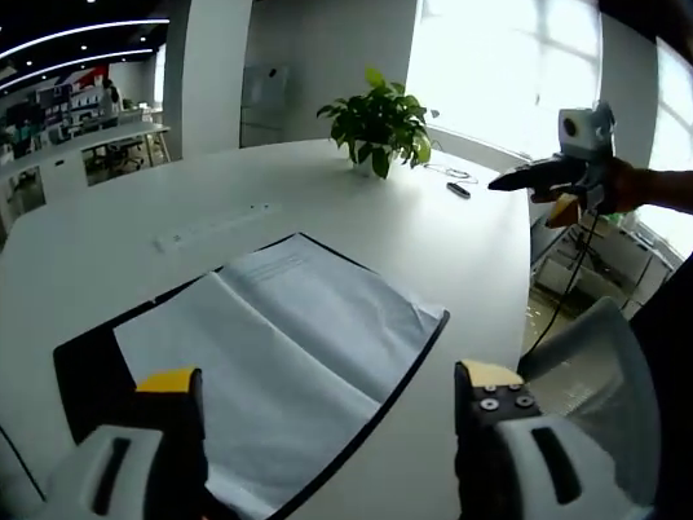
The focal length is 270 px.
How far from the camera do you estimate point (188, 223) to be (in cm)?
50.1

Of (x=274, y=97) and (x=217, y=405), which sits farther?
(x=274, y=97)

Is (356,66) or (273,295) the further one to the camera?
(356,66)

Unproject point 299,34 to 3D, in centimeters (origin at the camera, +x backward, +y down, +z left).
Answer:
(-233.7, -262.0, 49.8)

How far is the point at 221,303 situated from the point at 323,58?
118.54 inches

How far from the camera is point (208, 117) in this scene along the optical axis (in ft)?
7.467

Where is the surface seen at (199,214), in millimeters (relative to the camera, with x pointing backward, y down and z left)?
(-538, -100, 325)

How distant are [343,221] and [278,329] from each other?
338 mm

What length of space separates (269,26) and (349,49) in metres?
1.344

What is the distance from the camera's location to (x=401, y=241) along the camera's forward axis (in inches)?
22.25

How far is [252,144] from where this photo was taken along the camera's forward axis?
133.14 inches

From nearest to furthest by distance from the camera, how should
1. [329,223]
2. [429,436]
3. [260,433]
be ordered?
[260,433] < [429,436] < [329,223]

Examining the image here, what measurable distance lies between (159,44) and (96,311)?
7.282 m

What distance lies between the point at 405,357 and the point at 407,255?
251mm

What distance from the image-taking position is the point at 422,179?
1.027 m

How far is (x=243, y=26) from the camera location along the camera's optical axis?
1.908 meters

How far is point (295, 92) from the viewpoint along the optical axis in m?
2.718

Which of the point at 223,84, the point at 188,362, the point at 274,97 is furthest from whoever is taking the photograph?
the point at 274,97

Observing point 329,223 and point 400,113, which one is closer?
point 329,223

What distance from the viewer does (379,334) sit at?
13.05 inches

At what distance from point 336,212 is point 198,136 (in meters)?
2.519

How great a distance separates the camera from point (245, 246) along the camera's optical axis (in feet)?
1.521

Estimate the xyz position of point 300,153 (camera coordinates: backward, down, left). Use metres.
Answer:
(-1.097, -0.458, 0.193)
